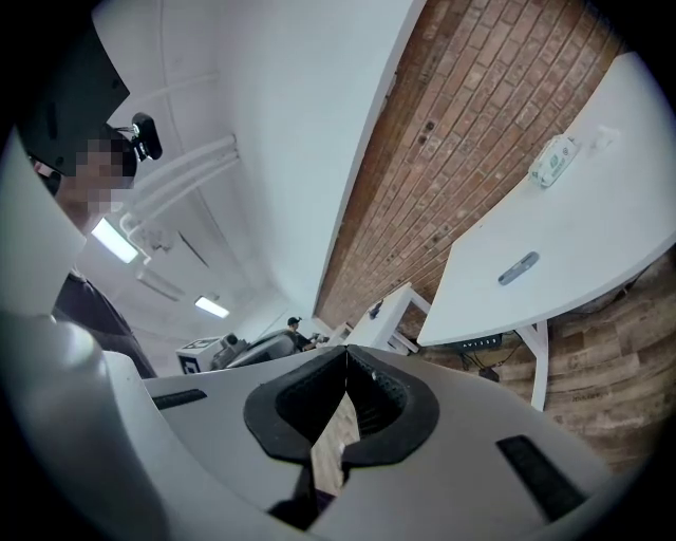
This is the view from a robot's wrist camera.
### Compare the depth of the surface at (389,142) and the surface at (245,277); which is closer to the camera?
surface at (389,142)

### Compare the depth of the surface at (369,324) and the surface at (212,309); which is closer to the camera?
surface at (369,324)

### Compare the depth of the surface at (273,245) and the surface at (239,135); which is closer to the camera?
surface at (239,135)

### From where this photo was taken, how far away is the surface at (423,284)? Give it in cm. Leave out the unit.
110.0

